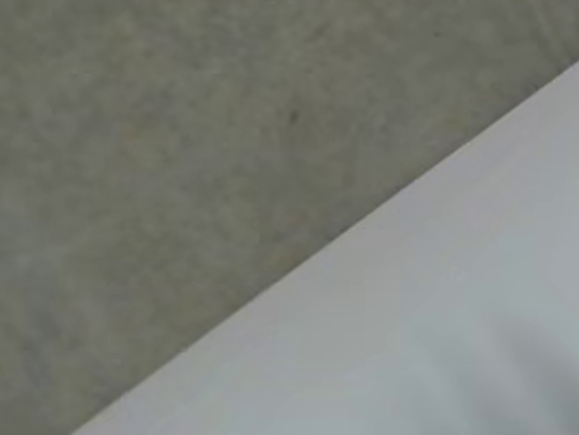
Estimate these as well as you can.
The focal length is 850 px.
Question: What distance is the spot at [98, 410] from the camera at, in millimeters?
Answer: approximately 717 mm

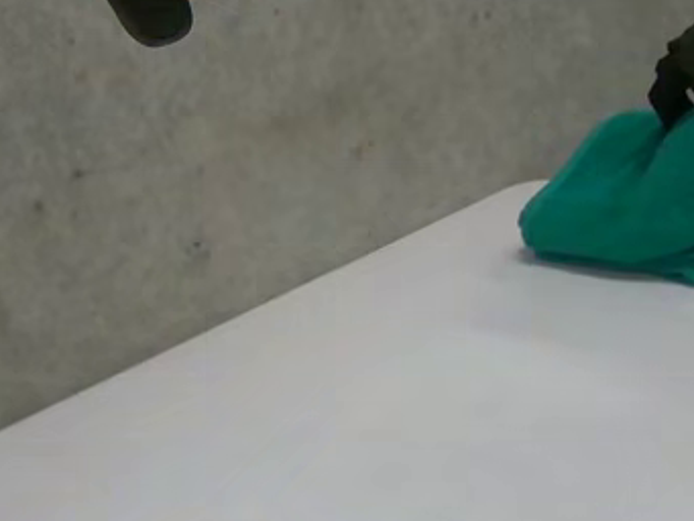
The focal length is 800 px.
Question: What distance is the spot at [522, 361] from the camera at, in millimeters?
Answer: approximately 521 mm

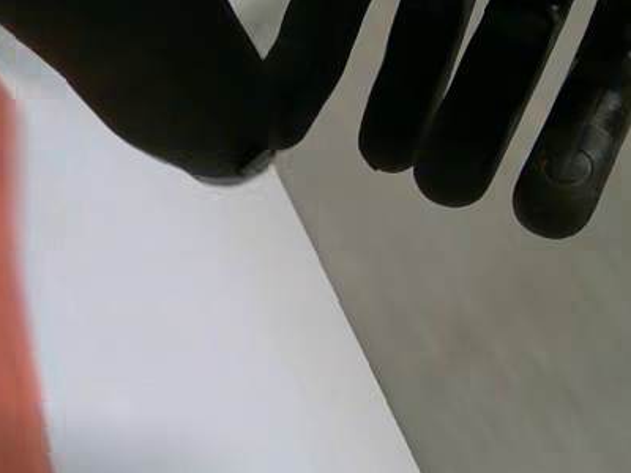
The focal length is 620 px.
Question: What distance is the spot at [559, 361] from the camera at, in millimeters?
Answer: approximately 583 mm

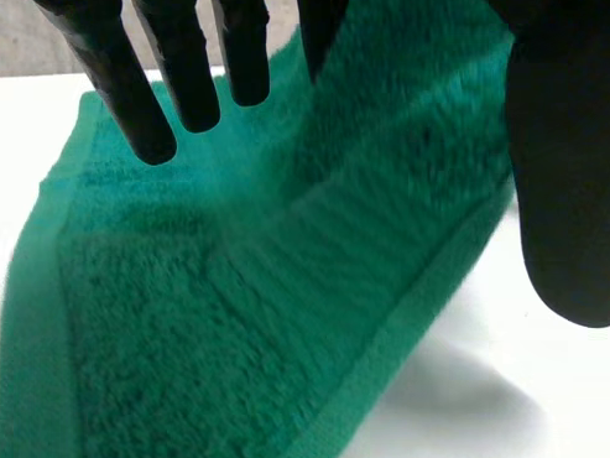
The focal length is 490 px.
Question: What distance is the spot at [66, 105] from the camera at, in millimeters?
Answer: approximately 416 mm

